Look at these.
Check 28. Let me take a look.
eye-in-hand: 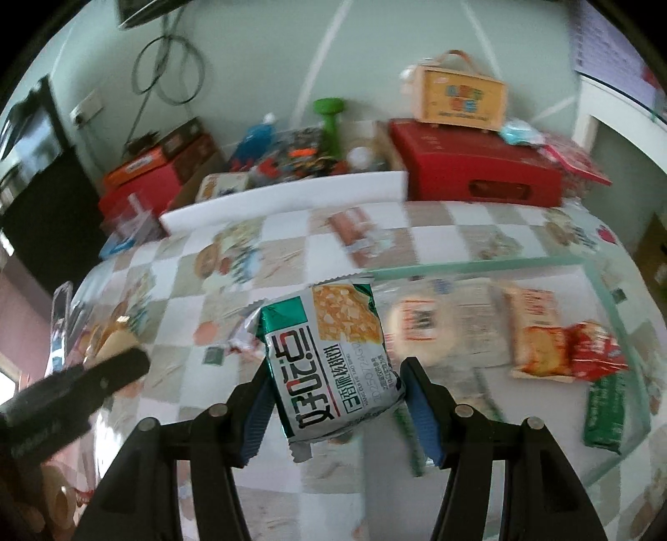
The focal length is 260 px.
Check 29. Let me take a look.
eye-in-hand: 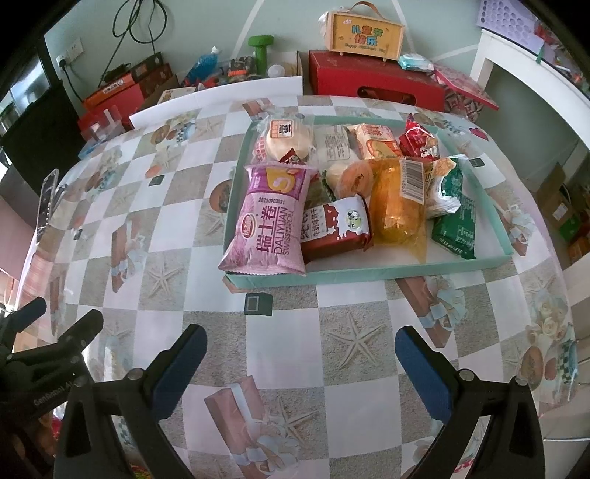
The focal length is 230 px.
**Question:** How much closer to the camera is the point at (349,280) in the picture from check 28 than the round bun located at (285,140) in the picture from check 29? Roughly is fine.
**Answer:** 109 mm

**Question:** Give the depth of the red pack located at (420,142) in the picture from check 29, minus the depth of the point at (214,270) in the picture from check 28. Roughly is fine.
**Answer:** -78 mm

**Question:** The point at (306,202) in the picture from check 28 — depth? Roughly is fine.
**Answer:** around 356 mm

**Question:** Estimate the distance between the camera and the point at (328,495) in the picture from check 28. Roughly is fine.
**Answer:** around 146 mm

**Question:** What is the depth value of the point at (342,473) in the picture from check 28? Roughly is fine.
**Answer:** around 156 mm

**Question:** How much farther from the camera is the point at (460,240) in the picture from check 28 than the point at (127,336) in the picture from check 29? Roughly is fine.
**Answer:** 101 mm

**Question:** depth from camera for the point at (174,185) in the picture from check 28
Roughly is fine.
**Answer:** around 426 mm

